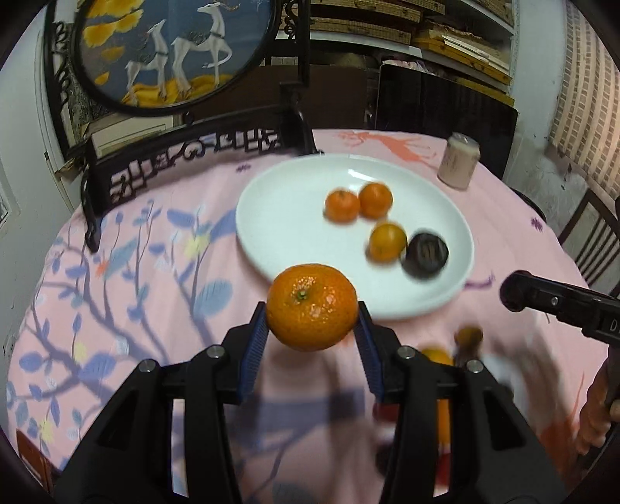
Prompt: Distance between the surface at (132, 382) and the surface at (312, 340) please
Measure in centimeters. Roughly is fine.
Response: ~7 centimeters.

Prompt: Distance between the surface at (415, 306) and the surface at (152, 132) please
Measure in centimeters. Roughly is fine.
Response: ~118 centimeters.

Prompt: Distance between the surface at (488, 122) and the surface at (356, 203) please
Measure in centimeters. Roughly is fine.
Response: ~134 centimeters.

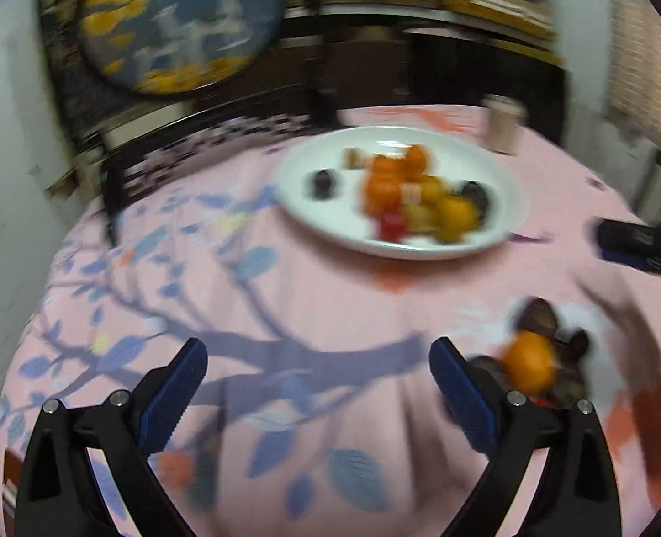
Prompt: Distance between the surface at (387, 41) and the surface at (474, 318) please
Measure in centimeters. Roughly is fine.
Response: ~113 centimeters.

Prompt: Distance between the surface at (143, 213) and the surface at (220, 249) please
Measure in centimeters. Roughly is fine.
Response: ~17 centimeters.

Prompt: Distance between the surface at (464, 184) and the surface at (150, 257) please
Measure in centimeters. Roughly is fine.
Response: ~32 centimeters.

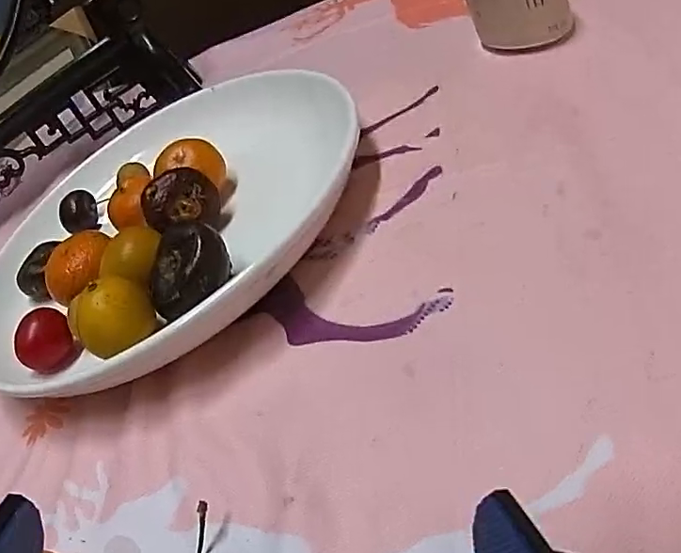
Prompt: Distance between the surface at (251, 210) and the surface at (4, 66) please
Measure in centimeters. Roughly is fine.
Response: ~31 centimeters.

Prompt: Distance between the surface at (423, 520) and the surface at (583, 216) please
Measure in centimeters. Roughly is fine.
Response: ~13 centimeters.

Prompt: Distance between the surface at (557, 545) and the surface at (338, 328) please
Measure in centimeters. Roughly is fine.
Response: ~12 centimeters.

